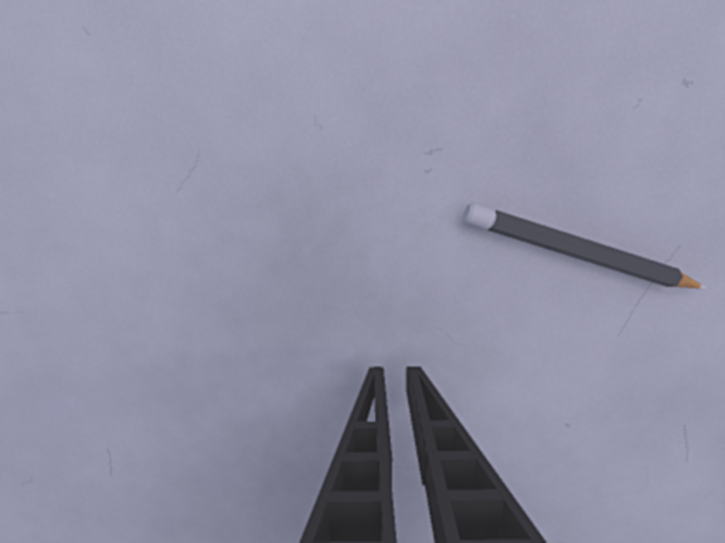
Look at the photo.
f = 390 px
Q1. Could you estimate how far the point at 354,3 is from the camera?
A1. 10.8 centimeters

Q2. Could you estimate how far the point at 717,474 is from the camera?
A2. 17.1 centimeters

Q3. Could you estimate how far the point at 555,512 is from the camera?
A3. 17.9 centimeters

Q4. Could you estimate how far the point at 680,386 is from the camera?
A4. 15.5 centimeters

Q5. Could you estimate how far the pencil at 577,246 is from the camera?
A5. 12.7 centimeters

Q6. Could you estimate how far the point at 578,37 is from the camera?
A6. 11.2 centimeters

